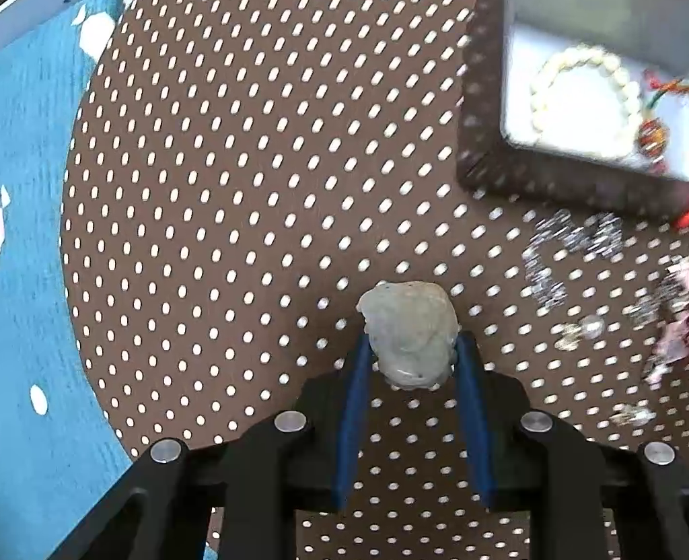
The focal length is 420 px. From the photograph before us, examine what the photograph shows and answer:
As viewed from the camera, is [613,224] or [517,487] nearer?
[517,487]

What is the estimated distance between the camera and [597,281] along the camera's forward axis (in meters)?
0.220

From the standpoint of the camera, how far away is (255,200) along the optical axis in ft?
0.737

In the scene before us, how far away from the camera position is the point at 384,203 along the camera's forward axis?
223mm

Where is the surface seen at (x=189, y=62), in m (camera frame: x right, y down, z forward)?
(-0.102, -0.132, 0.231)

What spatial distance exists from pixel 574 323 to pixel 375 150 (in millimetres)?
151

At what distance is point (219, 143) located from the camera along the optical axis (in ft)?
0.743

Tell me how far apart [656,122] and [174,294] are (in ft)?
1.067

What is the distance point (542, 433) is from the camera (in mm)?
77

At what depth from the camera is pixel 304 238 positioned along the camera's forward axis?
22.6 centimetres

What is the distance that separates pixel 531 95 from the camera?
22.2 centimetres

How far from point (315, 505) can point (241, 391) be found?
169 mm

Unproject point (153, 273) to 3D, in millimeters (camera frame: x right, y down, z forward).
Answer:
(-113, -2, 234)

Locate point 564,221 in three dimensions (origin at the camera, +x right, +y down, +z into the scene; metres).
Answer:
(0.125, -0.033, 0.220)

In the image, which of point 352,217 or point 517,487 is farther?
point 352,217

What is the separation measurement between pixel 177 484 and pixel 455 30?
26.1 cm

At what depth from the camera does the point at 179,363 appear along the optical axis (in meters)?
0.236

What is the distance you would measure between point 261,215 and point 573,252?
0.176 m

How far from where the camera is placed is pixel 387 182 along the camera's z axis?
22.1 cm

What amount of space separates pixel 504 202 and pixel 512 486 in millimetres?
182

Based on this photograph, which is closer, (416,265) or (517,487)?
(517,487)
